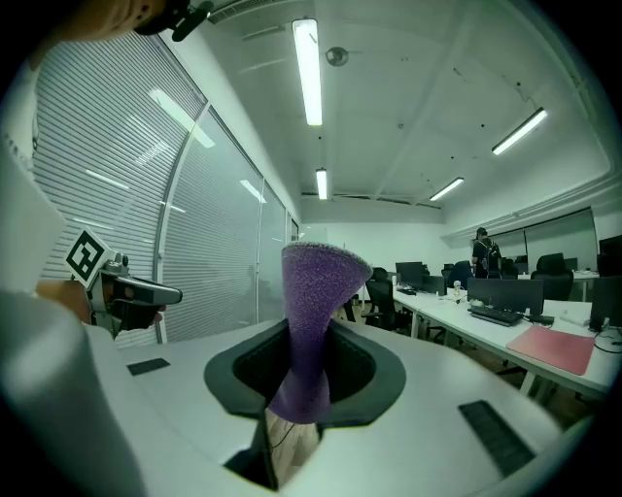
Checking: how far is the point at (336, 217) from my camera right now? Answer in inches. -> 180.8 inches.
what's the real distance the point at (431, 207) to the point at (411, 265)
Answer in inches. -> 156.4 inches.
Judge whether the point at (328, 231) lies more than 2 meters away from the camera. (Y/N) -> Y.
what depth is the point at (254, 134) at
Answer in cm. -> 153.7 centimeters.
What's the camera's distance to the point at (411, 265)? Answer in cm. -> 200.3 centimeters.
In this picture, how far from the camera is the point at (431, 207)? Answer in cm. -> 430.8 centimeters.
